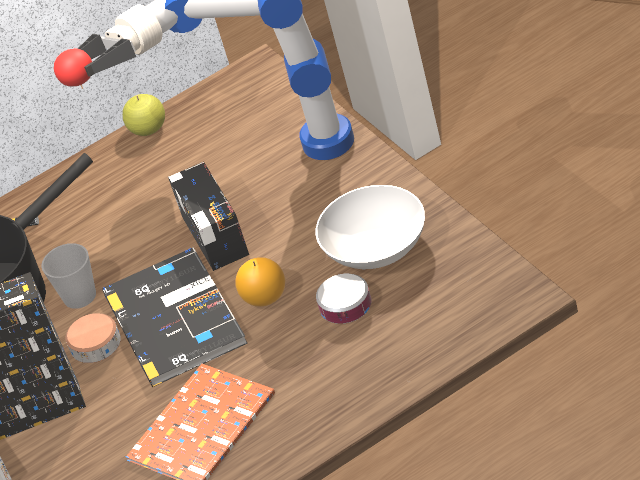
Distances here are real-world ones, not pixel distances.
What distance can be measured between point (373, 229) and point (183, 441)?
20.12 inches

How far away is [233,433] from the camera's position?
3.20 metres

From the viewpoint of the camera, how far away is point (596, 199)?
469.1 centimetres

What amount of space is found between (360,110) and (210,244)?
1669mm

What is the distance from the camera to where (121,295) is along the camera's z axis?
11.354 feet

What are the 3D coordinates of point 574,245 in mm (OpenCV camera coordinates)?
(559, 12, 4602)

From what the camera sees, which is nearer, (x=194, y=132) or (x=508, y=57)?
(x=194, y=132)

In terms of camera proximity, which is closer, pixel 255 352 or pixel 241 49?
pixel 255 352

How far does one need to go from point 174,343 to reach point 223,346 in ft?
0.27

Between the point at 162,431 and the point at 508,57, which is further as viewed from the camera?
the point at 508,57

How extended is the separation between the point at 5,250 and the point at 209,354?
1.550ft

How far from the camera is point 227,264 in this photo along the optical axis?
11.434ft

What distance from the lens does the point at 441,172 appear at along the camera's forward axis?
4.87 metres

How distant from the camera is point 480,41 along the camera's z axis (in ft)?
17.01

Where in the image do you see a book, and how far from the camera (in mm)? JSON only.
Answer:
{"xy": [174, 316], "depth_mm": 3397}

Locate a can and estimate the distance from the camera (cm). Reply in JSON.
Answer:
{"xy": [343, 298], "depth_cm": 331.9}

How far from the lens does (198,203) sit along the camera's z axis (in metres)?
3.46

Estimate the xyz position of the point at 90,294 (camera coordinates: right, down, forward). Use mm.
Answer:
(-381, 90, 3481)

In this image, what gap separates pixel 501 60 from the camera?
16.779 feet
